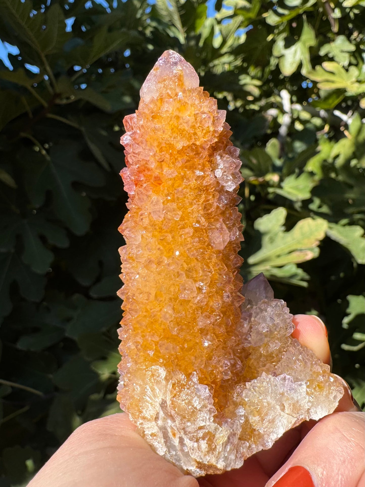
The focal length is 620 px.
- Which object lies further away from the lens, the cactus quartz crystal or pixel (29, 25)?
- Pixel (29, 25)
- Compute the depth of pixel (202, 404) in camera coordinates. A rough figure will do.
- Roughly 6 in
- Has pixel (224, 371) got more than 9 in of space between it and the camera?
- No
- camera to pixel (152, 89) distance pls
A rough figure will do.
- Roughly 6 in
